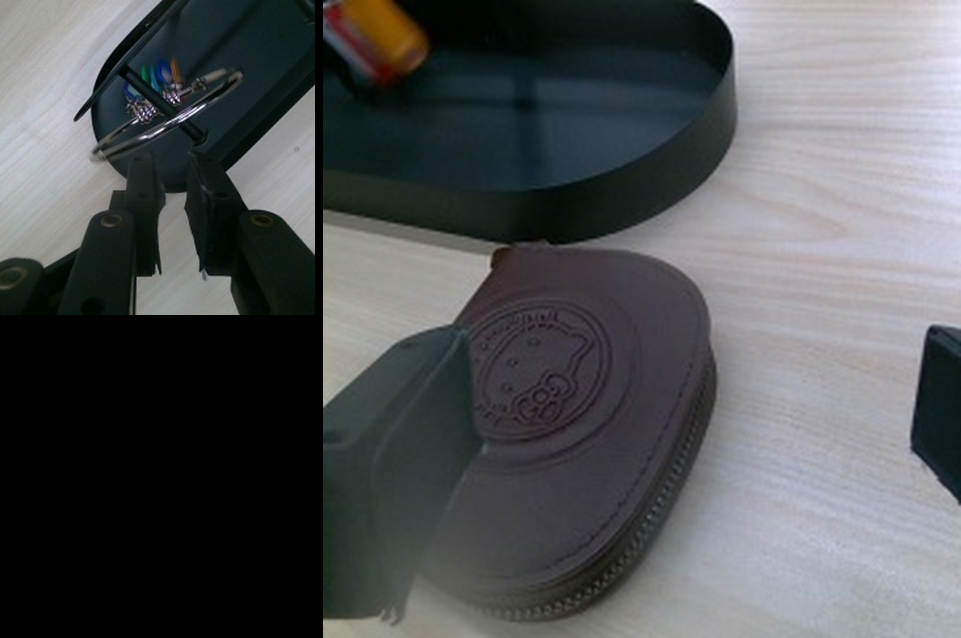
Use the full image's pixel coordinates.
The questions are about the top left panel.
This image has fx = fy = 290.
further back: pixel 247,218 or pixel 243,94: Pixel 243,94
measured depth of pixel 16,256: 289mm
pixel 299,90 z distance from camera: 300mm
